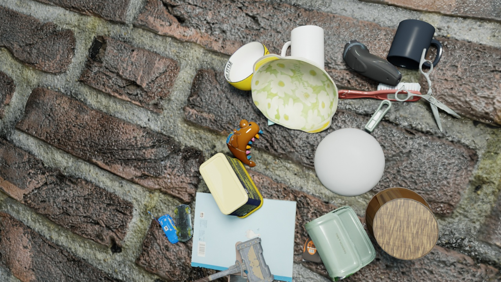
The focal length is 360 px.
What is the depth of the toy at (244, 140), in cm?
85.1
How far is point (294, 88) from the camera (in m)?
0.747
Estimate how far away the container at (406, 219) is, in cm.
66.5
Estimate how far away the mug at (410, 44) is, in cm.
73.9
